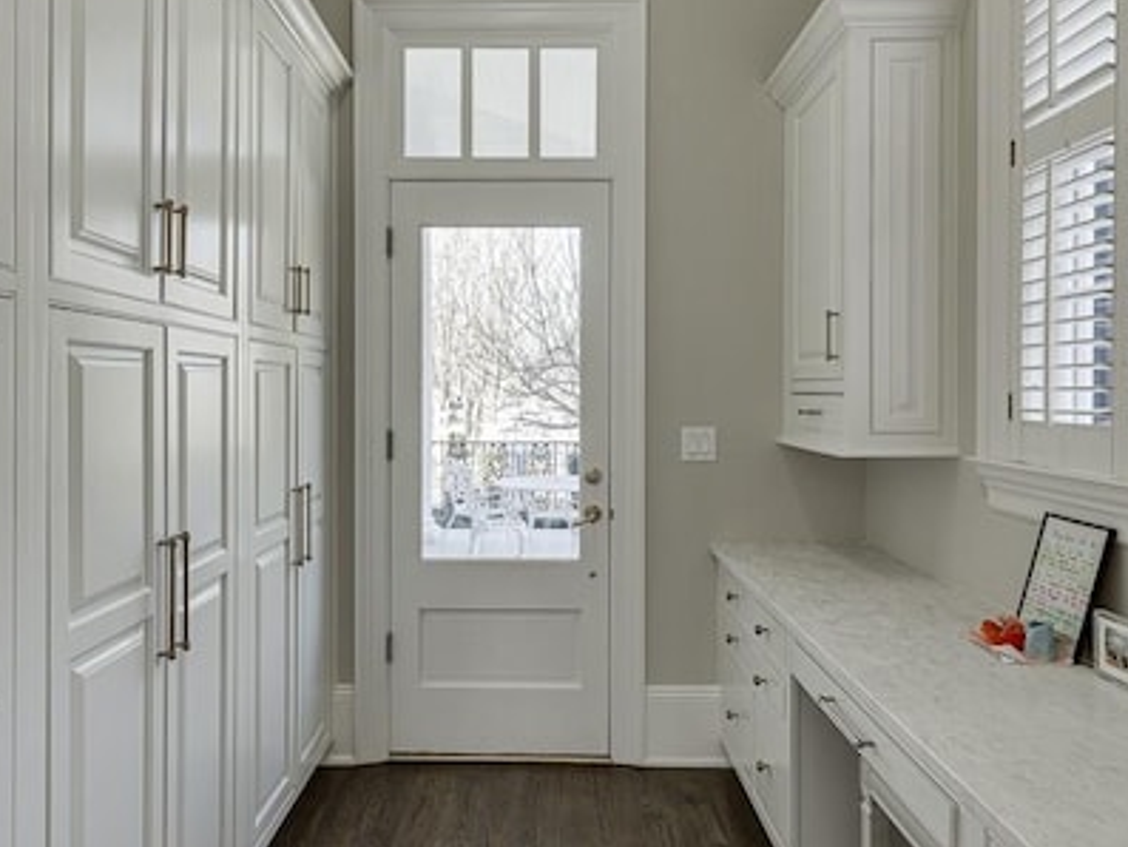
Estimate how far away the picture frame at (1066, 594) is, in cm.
202.9
